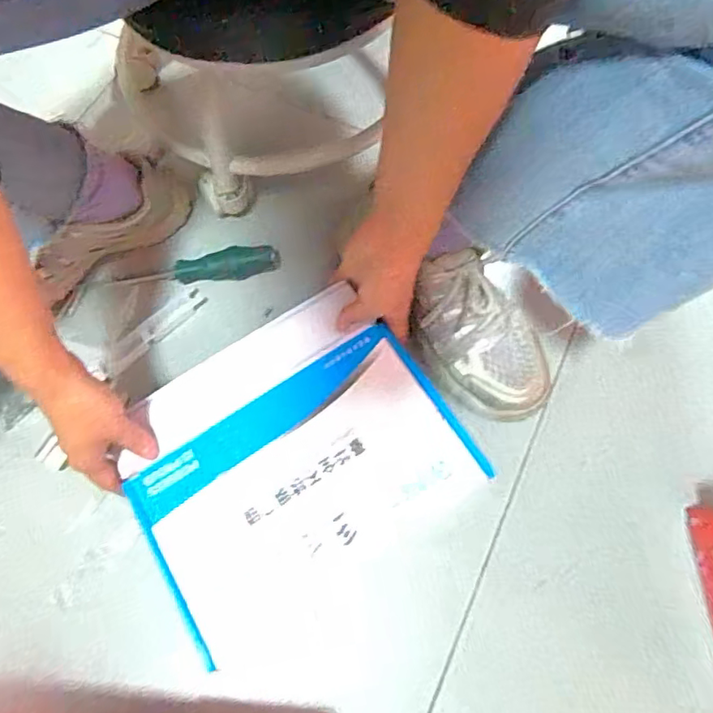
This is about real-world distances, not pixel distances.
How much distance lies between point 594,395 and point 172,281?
41.6 cm

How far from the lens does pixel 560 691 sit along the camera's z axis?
1.538 feet

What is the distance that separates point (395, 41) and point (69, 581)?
0.482 metres

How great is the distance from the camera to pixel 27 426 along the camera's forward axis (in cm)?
48.1

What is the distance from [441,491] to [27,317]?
0.323m

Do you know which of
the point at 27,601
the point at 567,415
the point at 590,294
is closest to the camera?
the point at 590,294

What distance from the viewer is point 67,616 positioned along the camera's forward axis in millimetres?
461

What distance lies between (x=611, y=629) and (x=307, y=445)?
267 millimetres

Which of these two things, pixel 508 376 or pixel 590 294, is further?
pixel 508 376

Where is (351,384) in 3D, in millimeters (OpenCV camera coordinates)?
(-7, 21, 473)

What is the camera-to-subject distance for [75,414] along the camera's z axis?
37.1 centimetres

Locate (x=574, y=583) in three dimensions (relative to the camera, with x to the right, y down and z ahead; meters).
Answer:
(0.167, 0.174, 0.491)

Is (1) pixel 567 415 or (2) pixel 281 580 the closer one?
(2) pixel 281 580

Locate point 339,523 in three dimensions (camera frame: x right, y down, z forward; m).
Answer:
(-0.016, 0.124, 0.443)

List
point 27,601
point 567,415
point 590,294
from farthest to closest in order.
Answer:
1. point 567,415
2. point 27,601
3. point 590,294

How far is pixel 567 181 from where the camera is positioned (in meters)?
0.346

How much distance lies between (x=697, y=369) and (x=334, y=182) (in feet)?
1.250

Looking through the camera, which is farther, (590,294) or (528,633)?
(528,633)

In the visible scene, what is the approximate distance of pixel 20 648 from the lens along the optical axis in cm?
44.6

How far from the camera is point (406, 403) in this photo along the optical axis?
47.1cm

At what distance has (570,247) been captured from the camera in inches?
15.50

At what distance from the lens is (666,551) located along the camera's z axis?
501 millimetres

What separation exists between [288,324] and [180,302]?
0.119m
